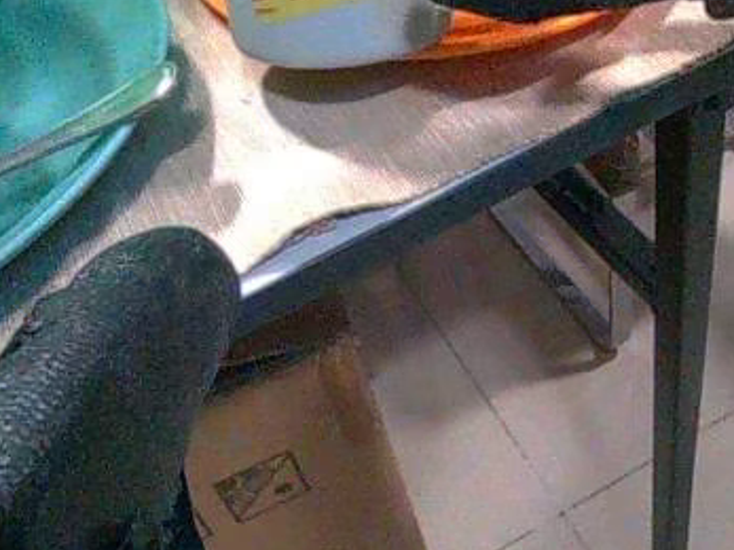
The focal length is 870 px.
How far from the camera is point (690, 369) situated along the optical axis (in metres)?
0.54

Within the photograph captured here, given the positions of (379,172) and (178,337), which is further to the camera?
(379,172)

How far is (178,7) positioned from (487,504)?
0.66 metres

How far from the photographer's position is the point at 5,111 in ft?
1.00

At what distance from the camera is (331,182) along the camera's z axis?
0.867 ft

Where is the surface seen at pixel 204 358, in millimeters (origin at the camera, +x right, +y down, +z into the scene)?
(-17, 9, 96)

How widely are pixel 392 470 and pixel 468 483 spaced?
321 mm

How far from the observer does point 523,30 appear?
0.27m

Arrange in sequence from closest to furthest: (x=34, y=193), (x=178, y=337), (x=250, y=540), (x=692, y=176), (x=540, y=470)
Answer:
1. (x=178, y=337)
2. (x=34, y=193)
3. (x=692, y=176)
4. (x=250, y=540)
5. (x=540, y=470)

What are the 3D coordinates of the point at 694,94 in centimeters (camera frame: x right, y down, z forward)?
(11.0, -6.0, 27.9)

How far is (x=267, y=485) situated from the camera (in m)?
0.53

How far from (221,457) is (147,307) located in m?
0.42

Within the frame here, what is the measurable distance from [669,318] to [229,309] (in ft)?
1.44

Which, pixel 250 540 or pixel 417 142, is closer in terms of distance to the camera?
pixel 417 142

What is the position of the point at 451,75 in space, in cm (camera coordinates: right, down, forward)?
(2.8, -6.6, 28.1)

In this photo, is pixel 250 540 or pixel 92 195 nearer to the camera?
pixel 92 195

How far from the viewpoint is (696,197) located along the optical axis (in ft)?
1.35

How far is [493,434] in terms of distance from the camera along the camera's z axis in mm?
900

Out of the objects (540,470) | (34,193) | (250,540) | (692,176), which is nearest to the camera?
(34,193)

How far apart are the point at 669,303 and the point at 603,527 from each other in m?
0.42

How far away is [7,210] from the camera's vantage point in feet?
0.85

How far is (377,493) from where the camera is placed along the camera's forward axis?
1.917 feet

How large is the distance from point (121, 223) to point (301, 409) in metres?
0.24
